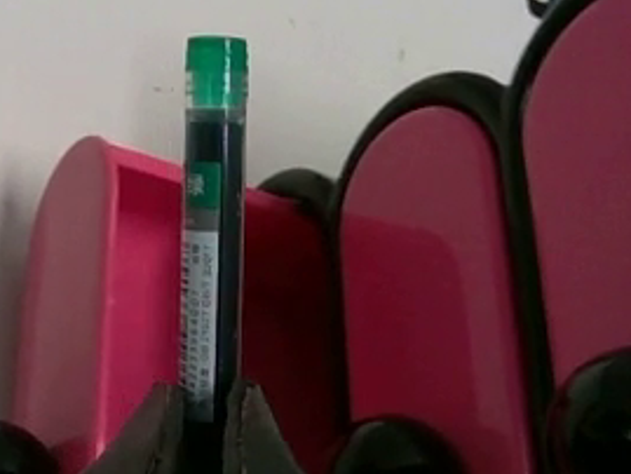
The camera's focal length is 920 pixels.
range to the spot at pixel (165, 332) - 26.6 cm
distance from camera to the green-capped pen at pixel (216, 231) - 13.8 cm
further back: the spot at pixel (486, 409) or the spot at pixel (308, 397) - The spot at pixel (308, 397)
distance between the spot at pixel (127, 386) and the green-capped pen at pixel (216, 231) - 13.0 cm
